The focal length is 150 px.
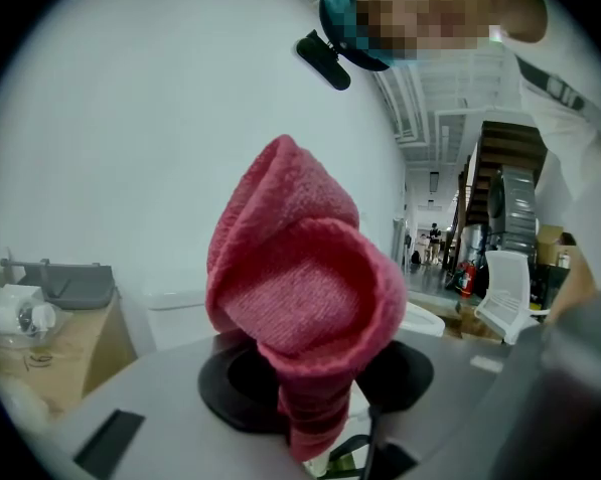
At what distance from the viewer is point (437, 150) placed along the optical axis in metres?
1.928

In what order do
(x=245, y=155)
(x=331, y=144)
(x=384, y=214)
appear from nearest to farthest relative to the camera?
(x=245, y=155), (x=331, y=144), (x=384, y=214)

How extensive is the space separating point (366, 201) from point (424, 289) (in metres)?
1.535

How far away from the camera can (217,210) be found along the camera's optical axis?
0.440 metres

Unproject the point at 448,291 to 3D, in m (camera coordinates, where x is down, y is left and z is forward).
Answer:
(0.709, -2.064, 1.508)

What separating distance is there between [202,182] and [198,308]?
0.356m

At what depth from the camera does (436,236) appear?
4225mm

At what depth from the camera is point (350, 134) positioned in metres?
0.931

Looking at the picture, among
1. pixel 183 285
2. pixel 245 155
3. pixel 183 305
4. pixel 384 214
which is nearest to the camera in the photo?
pixel 183 305

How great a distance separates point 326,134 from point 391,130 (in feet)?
5.901

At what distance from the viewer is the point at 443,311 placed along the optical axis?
120.5cm

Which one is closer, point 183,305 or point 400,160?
point 183,305

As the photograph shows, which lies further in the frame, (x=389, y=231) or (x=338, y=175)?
(x=389, y=231)

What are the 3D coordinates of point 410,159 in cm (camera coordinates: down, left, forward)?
(-174.2, -228.7, 255.2)

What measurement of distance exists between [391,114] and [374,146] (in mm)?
1072

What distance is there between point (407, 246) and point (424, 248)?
12.173ft

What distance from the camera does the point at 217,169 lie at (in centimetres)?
42.2

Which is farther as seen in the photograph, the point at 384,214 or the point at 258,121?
the point at 384,214

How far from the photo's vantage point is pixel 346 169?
92.9 cm

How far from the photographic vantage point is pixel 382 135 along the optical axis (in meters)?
1.413

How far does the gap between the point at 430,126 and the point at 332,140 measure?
7.410ft

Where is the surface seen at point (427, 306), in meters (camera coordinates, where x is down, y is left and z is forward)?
(0.774, -1.476, 1.343)

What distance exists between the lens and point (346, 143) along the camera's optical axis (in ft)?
2.968
